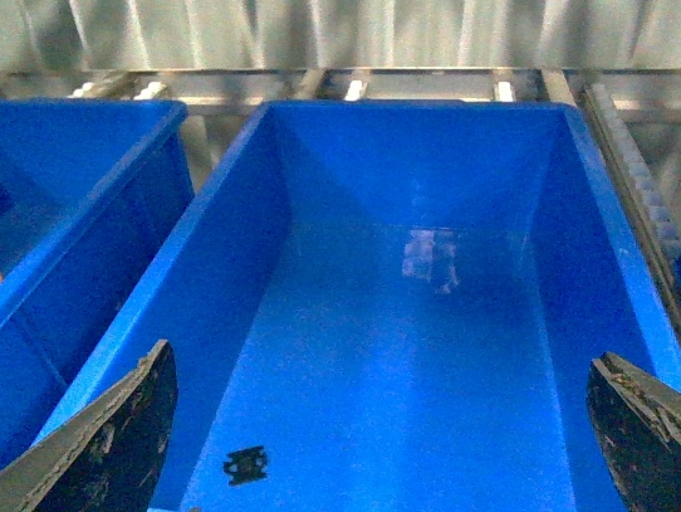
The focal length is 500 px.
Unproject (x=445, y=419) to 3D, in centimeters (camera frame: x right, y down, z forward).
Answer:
(9.6, 14.9, 45.7)

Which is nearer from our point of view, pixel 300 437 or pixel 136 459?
pixel 136 459

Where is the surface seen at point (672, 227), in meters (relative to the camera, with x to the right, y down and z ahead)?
(0.389, -0.034, 0.584)

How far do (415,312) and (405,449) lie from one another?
0.173 metres

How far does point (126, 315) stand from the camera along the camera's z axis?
1.168ft

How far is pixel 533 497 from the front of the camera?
395 millimetres

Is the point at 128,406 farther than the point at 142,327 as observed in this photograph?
No

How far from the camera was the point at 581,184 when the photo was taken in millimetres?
486

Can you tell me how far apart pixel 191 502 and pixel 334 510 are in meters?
0.118

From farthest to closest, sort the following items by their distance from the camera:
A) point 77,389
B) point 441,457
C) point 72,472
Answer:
point 441,457 → point 77,389 → point 72,472

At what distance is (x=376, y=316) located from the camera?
56.8cm

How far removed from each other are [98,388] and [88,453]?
27.1 cm

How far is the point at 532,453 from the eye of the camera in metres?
0.425

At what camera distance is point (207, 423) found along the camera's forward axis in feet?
1.490

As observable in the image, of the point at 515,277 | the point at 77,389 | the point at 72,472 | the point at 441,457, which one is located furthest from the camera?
the point at 515,277

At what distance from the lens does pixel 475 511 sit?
39.0cm

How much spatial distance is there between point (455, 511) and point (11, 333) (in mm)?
369

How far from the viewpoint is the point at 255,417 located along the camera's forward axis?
467 millimetres

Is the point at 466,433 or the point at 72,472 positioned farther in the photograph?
the point at 466,433

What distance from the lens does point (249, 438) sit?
449 millimetres

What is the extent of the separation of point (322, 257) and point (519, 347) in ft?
0.874

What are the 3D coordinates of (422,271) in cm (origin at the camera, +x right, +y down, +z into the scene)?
(10.2, 1.9, 62.5)

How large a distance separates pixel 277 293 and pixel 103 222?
211 mm
